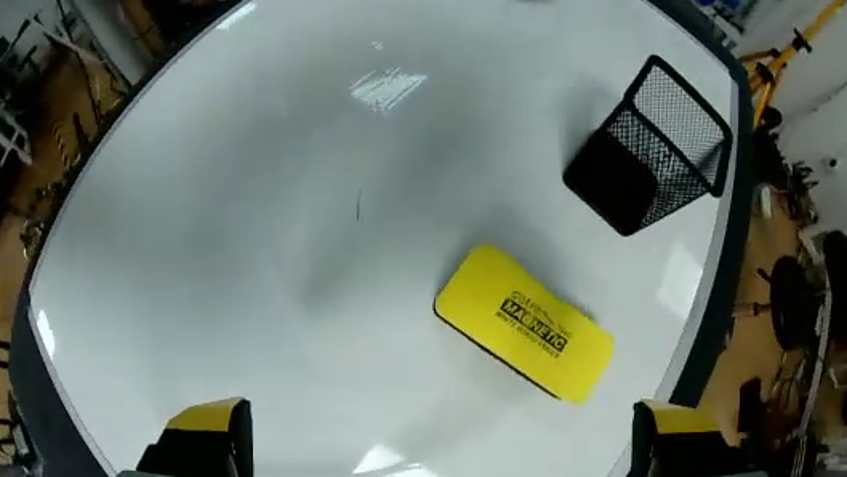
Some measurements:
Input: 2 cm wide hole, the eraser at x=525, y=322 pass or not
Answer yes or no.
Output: No
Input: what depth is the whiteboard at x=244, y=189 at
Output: Around 21.4 cm
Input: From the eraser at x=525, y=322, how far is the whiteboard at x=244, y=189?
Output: Around 21.3 cm
